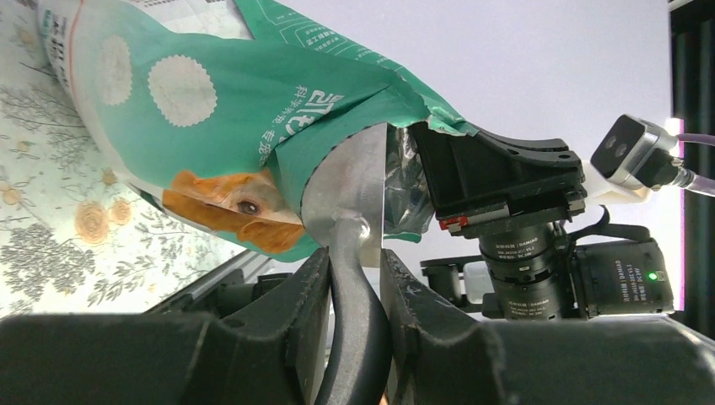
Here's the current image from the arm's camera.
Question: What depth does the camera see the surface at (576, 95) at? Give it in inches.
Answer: ~32.3 in.

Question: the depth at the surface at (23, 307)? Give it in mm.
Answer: ~270 mm.

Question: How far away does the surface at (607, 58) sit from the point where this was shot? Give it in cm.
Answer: ~80.7 cm.

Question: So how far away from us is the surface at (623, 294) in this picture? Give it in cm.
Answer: ~26.0 cm.

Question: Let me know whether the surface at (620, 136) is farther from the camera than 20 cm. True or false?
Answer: True.

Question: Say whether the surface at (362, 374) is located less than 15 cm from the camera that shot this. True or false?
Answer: True.

